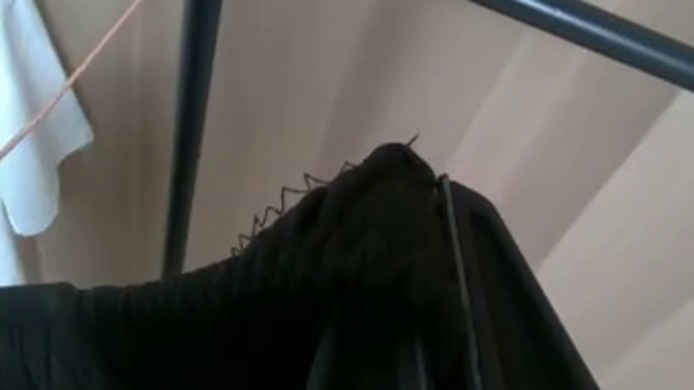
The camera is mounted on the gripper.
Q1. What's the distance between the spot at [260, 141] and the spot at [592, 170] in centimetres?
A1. 35.2

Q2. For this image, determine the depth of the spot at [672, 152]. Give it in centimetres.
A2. 61.6

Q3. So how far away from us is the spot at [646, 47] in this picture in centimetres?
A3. 32.0

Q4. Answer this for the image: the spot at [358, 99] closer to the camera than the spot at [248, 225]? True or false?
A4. true

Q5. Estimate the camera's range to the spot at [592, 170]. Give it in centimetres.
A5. 65.4

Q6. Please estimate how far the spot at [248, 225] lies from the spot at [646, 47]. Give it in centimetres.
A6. 61.2

